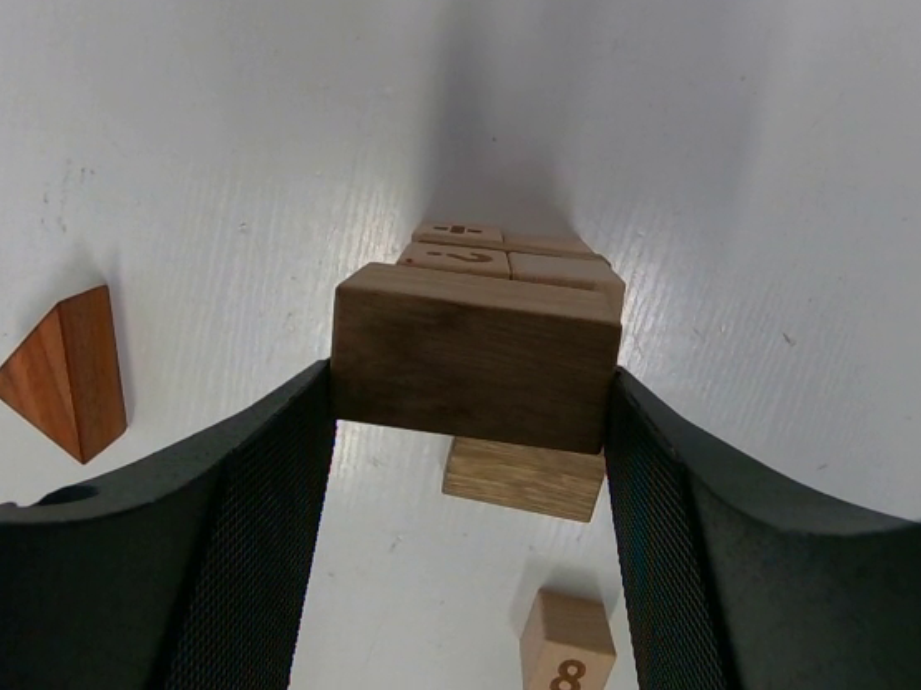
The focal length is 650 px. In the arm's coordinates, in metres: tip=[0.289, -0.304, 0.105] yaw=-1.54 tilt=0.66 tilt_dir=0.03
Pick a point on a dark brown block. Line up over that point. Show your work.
Dark brown block: pixel (473, 355)
Where the gripper would land: (469, 374)
Offset right in the picture: about 0.001 m
Offset up in the picture: about 0.009 m
Picture right, in the arm's axes = (cos(yaw), sin(yaw)) = (cos(-1.54), sin(-1.54)) = (0.031, -1.000)
Picture up, in the arm's axes = (-sin(yaw), cos(yaw)) = (1.000, 0.031)
Move = offset right * picture right + offset up * picture up = 0.001 * (0.031, -1.000) + 0.009 * (1.000, 0.031) = (0.009, -0.001) m
Target = tip + move = (0.289, -0.304) + (0.009, -0.001) = (0.298, -0.305) m
Distance to move = sqrt(0.009^2 + (-0.001)^2) = 0.009 m
Already lined up (within 0.02 m)? 0.009 < 0.02, so yes
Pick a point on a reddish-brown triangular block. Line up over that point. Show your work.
Reddish-brown triangular block: pixel (63, 374)
Where the gripper would land: (469, 374)
Offset right in the picture: about -0.141 m
Offset up in the picture: about -0.025 m
Picture right, in the arm's axes = (cos(yaw), sin(yaw)) = (cos(-1.54), sin(-1.54)) = (0.031, -1.000)
Picture up, in the arm's axes = (-sin(yaw), cos(yaw)) = (1.000, 0.031)
Move = offset right * picture right + offset up * picture up = -0.141 * (0.031, -1.000) + (-0.025) * (1.000, 0.031) = (-0.029, 0.140) m
Target = tip + move = (0.289, -0.304) + (-0.029, 0.140) = (0.260, -0.164) m
Distance to move = sqrt((-0.029)^2 + 0.140^2) = 0.143 m
Already lined up (within 0.02 m)? 0.143 >= 0.02, so no
